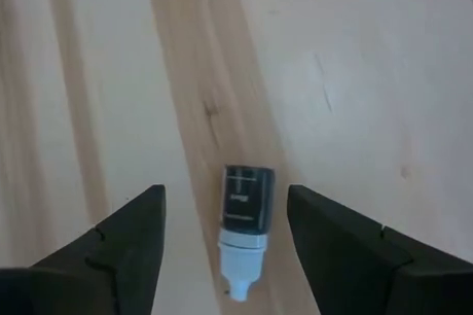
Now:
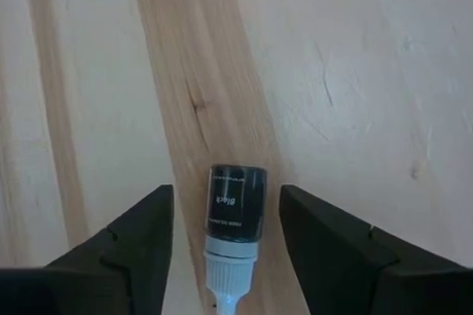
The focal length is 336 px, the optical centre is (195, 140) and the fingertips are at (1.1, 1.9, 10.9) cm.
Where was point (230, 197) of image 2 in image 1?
[242, 195]
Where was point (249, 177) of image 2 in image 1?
[259, 177]
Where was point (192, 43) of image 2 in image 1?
[205, 55]
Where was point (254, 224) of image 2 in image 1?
[264, 219]
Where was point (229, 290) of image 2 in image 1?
[241, 277]
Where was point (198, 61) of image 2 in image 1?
[211, 71]
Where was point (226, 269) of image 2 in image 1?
[239, 258]
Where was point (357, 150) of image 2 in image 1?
[353, 152]
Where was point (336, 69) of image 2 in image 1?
[334, 79]
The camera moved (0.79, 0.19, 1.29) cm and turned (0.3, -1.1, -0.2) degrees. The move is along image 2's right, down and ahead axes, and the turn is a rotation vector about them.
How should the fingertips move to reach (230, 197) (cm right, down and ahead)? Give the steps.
Same point in image 1: (242, 195)
Lens distortion: small
Corrected for the turn = (242, 195) rotated by (-0.3, 1.1, 0.2) degrees = (248, 197)
Parallax in x = 248 - 230 = 18 px
Pixels from centre = 248 - 195 = 53 px
Depth = (focal length × move right - pixels from centre × move ahead) / parallax = (336 × 0.79 - 53 × 1.29) / 18 = (265.44 - 68.37) / 18 = 197.07 / 18 = 10.9 cm
Right of the camera = (x - centre x) × depth / focal length = (230 - 195) × 10.9 / 336 = 1.1 cm
Down from the camera = (y - centre y) × depth / focal length = (197 - 140) × 10.9 / 336 = 1.8 cm
Offset = (right, down, depth) - fingertips = (1.1, 1.8, 10.9) - (1.1, 1.9, 10.9) = (0.0, -0.1, 0.0) cm
Between the fingers? yes
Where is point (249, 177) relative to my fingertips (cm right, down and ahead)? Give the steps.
Same point in image 1: (259, 177)
Lens distortion: small
Corrected for the turn = (259, 177) rotated by (-0.3, 1.1, 0.2) degrees = (266, 179)
Parallax in x = 266 - 249 = 17 px
Pixels from centre = 266 - 195 = 71 px
Depth = (focal length × move right - pixels from centre × move ahead) / parallax = (336 × 0.79 - 71 × 1.29) / 17 = (265.44 - 91.59) / 17 = 173.85 / 17 = 10.2 cm
Right of the camera = (x - centre x) × depth / focal length = (249 - 195) × 10.2 / 336 = 1.6 cm
Down from the camera = (y - centre y) × depth / focal length = (177 - 140) × 10.2 / 336 = 1.1 cm
Offset = (right, down, depth) - fingertips = (1.6, 1.1, 10.2) - (1.1, 1.9, 10.9) = (0.5, -0.8, -0.7) cm
Between the fingers? yes
